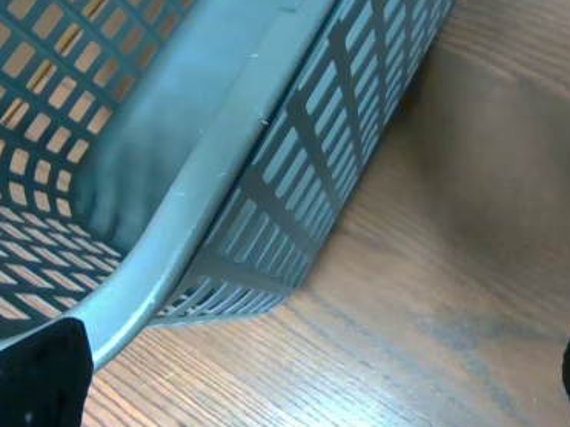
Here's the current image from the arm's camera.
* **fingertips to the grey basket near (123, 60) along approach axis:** 0.370 meters.
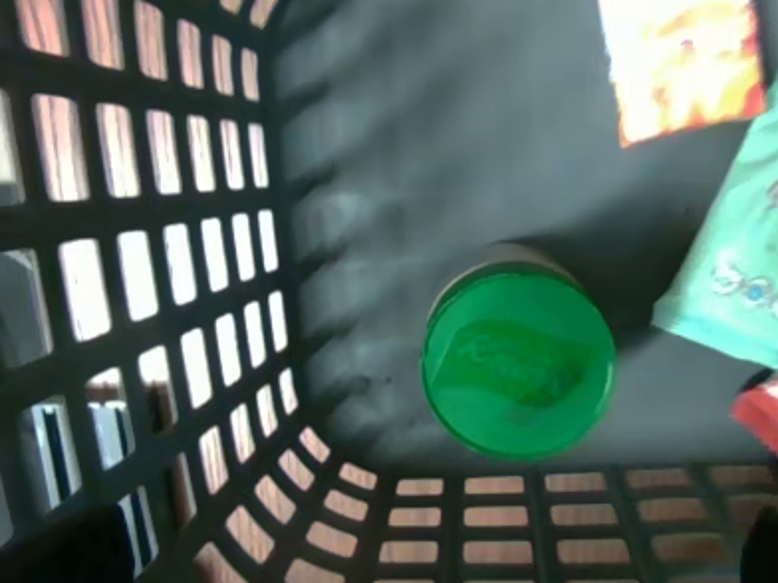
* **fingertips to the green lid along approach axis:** 0.113 meters.
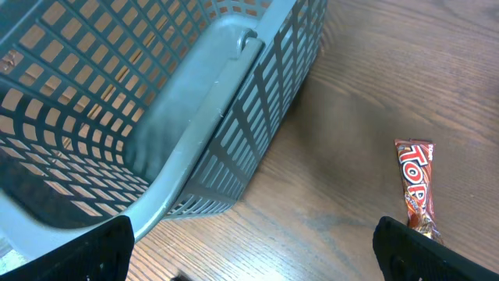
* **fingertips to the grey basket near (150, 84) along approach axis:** 0.370 meters.
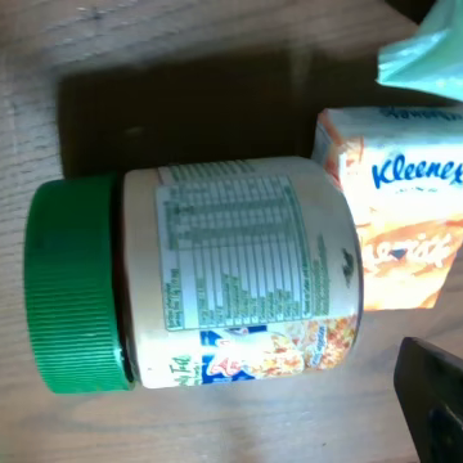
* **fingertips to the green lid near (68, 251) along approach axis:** 0.020 meters.
